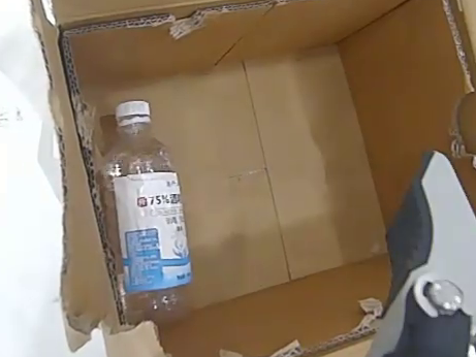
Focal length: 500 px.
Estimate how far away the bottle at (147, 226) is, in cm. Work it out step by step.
True size ≈ 18.2 cm
Opposite edges: (130, 102), (160, 319)
Apparent size = √((160 - 130)² + (319 - 102)²) = 219 px
Distance = focal length × true size / apparent size = 500 × 18.2 / 219 = 41.6 cm
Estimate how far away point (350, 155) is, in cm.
50.9
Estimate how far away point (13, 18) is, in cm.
46.0
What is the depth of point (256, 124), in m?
0.49
